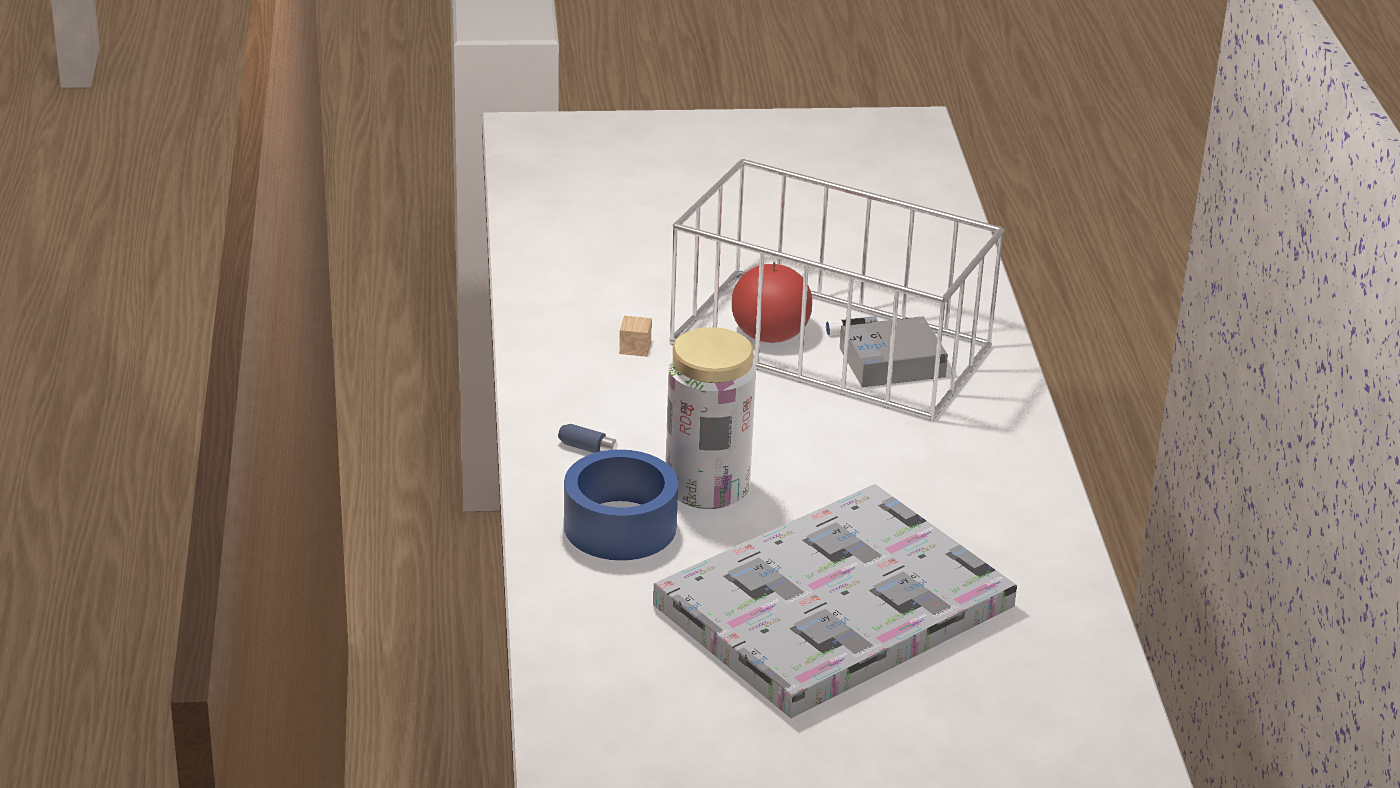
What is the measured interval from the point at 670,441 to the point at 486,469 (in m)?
1.300

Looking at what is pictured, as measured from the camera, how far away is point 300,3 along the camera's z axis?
259.1cm

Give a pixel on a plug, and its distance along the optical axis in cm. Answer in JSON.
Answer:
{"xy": [586, 438], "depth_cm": 242.0}

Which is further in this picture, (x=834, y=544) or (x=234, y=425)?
(x=834, y=544)

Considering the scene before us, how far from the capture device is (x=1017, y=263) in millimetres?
4268

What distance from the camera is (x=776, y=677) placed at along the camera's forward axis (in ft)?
6.997

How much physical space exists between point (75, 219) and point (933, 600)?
2430 mm

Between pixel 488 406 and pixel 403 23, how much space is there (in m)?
1.563

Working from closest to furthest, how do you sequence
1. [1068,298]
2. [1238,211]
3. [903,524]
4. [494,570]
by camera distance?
[903,524] → [1238,211] → [494,570] → [1068,298]

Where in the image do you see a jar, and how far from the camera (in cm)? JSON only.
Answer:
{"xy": [711, 416], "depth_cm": 230.2}

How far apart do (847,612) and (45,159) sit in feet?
8.581

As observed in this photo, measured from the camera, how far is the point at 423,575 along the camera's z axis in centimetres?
353.3

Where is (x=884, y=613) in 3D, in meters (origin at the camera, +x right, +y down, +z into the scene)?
(0.153, 0.182, 2.207)

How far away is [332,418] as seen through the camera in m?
3.087

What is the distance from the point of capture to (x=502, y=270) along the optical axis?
8.845ft

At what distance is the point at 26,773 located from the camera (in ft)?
10.445

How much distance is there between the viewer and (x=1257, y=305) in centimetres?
291.8

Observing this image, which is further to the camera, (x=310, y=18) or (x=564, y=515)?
(x=310, y=18)

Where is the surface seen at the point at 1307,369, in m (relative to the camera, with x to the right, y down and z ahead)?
(0.629, -0.025, 2.753)
